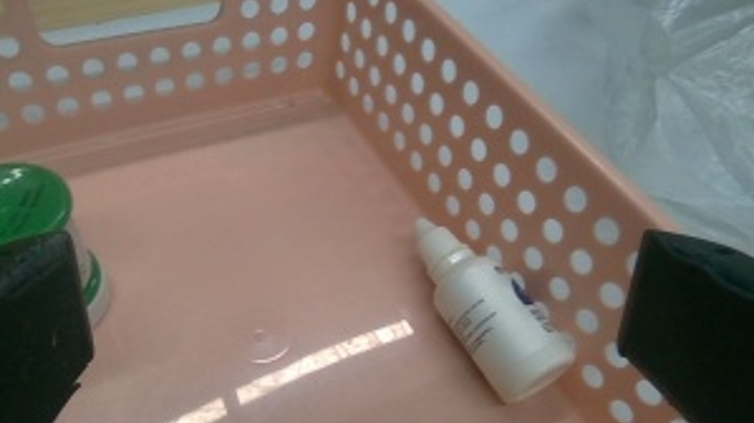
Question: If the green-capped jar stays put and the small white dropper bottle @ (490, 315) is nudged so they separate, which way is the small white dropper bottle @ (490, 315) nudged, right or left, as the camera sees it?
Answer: Right

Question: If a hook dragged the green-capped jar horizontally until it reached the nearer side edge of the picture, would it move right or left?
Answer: Left

